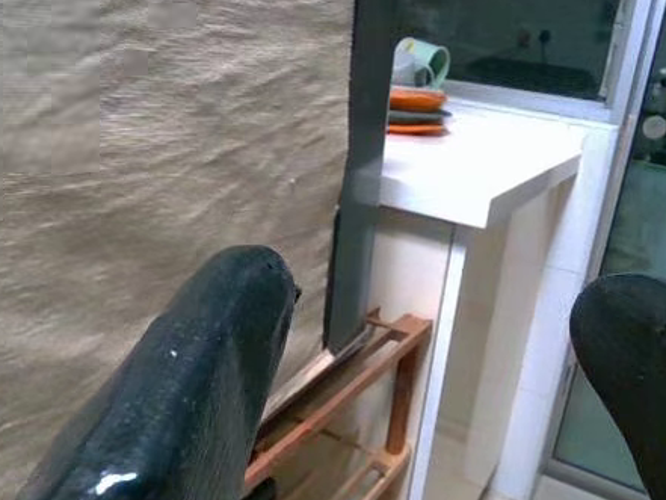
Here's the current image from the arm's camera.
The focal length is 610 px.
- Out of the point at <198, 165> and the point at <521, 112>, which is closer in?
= point at <198, 165>
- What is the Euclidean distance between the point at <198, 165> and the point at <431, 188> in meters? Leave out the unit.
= 0.346
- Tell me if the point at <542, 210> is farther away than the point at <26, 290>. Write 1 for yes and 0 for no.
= 1
